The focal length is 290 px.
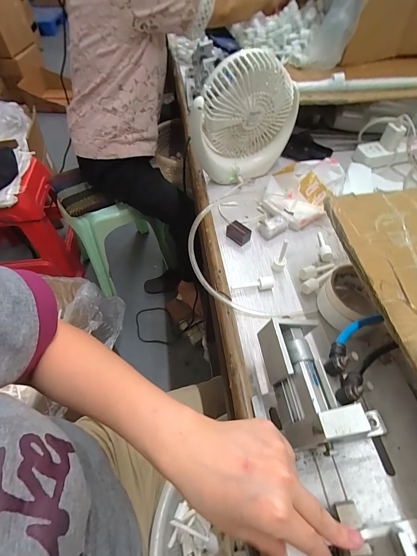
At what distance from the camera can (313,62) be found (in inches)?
24.85

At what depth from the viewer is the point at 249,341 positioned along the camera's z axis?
0.402m

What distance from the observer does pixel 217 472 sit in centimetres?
20.4

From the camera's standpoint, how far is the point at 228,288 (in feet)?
1.467

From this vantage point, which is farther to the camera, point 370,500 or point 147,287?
point 147,287

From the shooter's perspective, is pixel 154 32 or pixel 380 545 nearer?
pixel 380 545

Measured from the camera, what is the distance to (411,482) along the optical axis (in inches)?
10.12

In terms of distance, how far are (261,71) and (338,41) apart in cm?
28.3

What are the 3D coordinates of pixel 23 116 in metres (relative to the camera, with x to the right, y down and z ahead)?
(-0.827, -0.725, 1.312)

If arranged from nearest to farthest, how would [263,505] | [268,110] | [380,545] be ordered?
[263,505]
[380,545]
[268,110]

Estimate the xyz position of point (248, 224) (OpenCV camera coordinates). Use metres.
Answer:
(0.073, -0.098, 0.535)

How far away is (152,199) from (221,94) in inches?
21.41

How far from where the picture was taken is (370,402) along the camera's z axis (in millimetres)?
298

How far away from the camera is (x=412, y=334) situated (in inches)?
9.97

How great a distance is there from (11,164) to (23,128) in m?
0.378

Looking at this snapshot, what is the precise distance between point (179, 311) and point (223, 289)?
77.9cm

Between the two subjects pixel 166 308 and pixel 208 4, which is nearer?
pixel 208 4

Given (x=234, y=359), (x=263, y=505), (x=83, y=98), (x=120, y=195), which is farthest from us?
(x=120, y=195)

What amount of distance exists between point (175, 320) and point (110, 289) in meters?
0.289

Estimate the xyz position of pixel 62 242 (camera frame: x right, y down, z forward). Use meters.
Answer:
(-0.598, -0.145, 1.198)

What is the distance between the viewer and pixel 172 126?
1.066 meters

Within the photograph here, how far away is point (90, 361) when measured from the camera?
0.914ft

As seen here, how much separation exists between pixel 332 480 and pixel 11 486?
0.264 m
